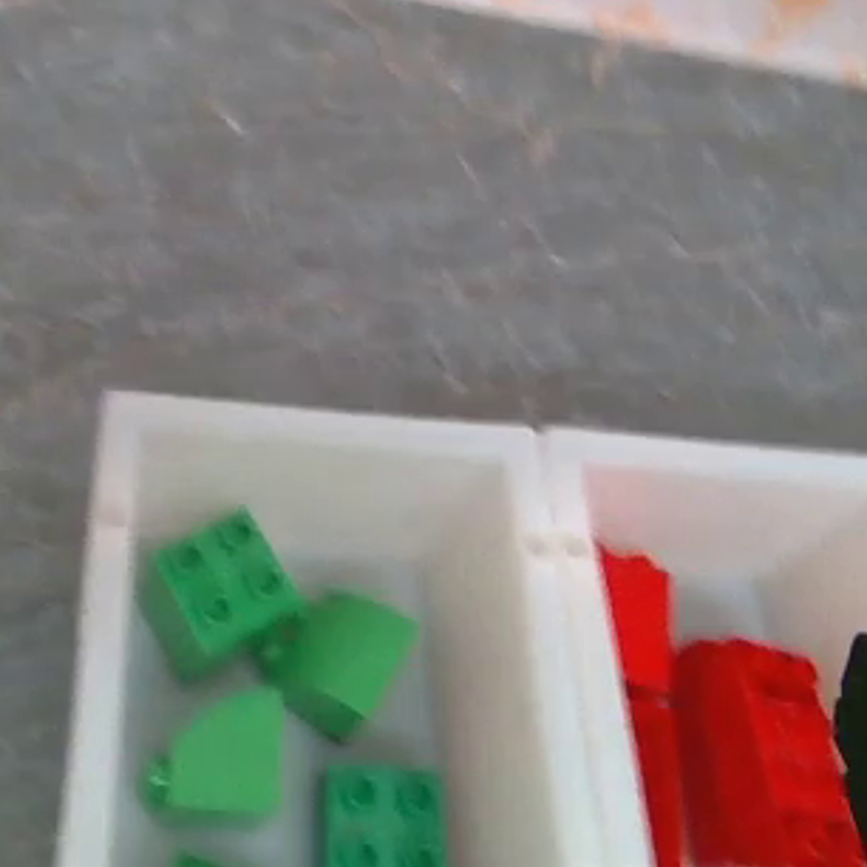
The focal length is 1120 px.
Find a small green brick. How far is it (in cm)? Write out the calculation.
Location: (216, 590)
Edge pixels: (187, 535), (244, 649)
Span in the image = √((244 - 187)² + (649 - 535)²) = 127 px
Actual span ≈ 3.4 cm
Depth = focal length × actual span / span in the image = 1120 × 3.4 / 127 = 30.0 cm
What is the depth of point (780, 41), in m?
0.57
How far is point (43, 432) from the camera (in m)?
0.37
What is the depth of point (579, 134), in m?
0.50
